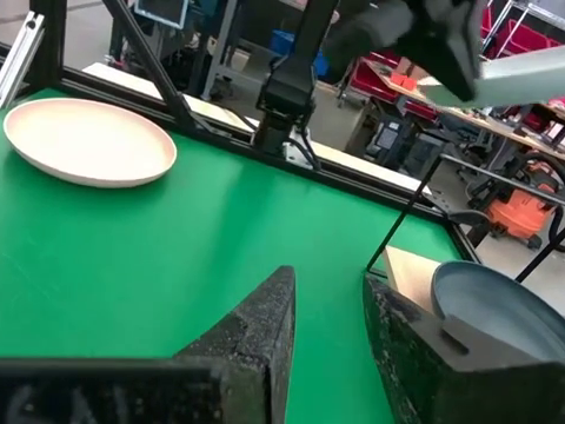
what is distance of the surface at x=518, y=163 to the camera Around 283.7 centimeters
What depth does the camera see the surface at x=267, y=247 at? Around 45.7 centimeters
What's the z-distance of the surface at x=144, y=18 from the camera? Around 223.6 centimeters
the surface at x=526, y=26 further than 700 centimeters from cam No
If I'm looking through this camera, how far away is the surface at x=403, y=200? Around 68.5 centimeters
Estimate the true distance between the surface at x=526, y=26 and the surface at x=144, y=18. Around 347.0 centimeters
